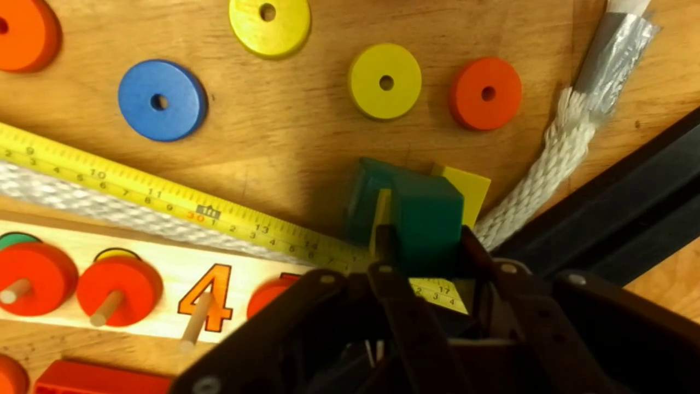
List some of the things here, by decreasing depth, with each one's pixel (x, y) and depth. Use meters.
black metal bar: [637, 213]; 0.229 m
white braided rope: [567, 139]; 0.210 m
yellow block: [474, 188]; 0.210 m
wooden number board: [186, 273]; 0.209 m
red disc: [486, 94]; 0.208 m
yellow disc: [112, 252]; 0.201 m
yellow disc: [385, 80]; 0.199 m
red disc: [141, 285]; 0.198 m
blue disc: [161, 100]; 0.194 m
red disc: [52, 276]; 0.191 m
white braided rope: [22, 184]; 0.185 m
yellow disc: [269, 28]; 0.184 m
yellow block: [382, 216]; 0.180 m
yellow tape measure: [19, 147]; 0.174 m

